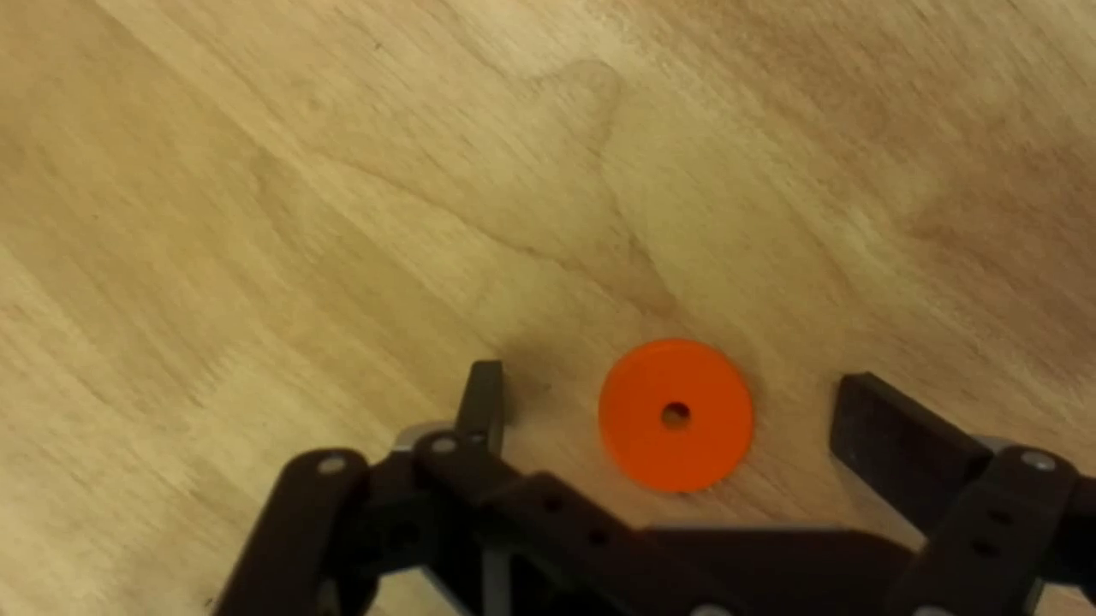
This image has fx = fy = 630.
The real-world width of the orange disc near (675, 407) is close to 3.6 cm.
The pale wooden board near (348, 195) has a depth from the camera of 16.0 cm.
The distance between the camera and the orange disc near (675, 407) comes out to 15.5 cm.
